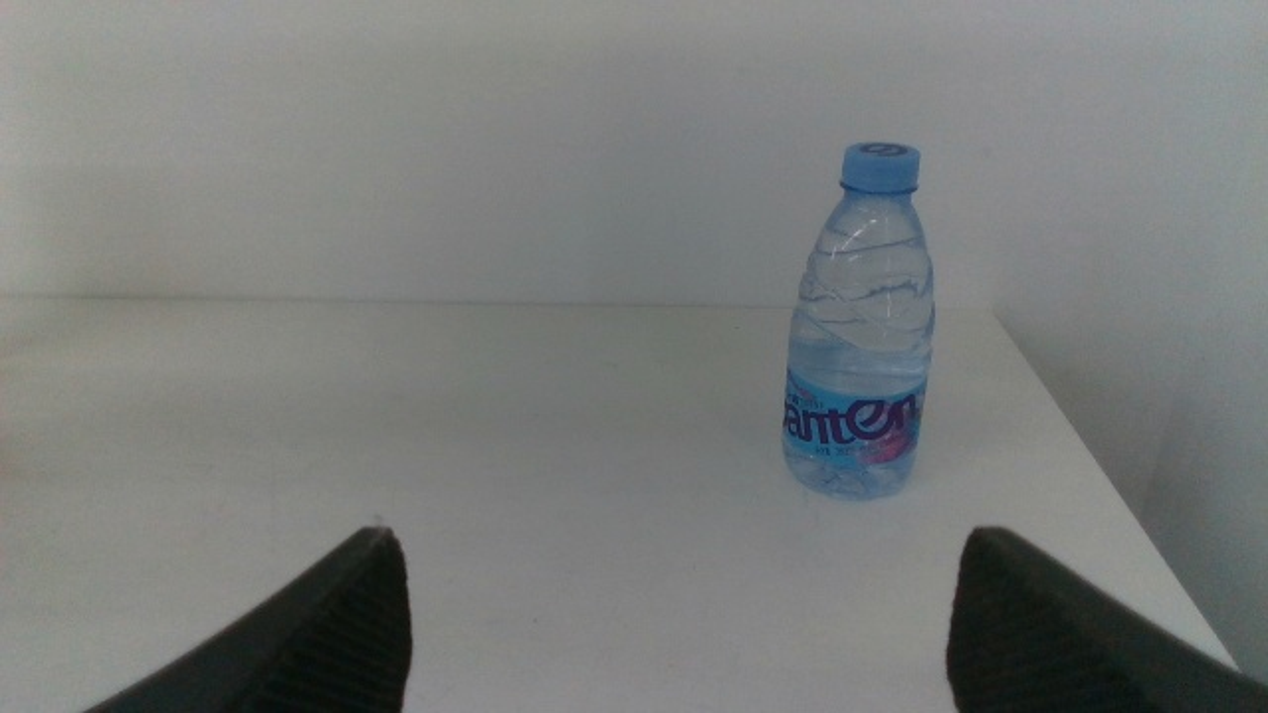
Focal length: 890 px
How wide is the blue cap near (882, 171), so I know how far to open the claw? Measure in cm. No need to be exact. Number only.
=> 3
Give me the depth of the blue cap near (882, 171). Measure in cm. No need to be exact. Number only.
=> 38
